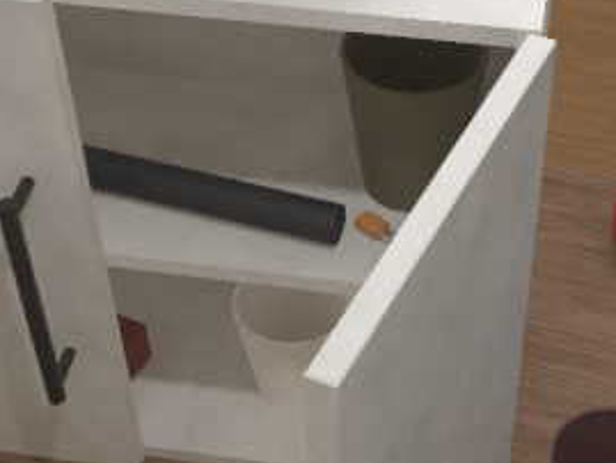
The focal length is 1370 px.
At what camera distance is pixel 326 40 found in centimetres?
88.6

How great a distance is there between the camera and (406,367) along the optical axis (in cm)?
57.0

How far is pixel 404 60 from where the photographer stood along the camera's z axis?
0.831m

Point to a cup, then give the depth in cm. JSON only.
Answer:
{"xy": [408, 120], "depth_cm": 76.7}

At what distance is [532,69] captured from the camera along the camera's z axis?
24.55 inches

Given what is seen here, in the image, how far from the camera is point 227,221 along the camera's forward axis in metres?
0.829
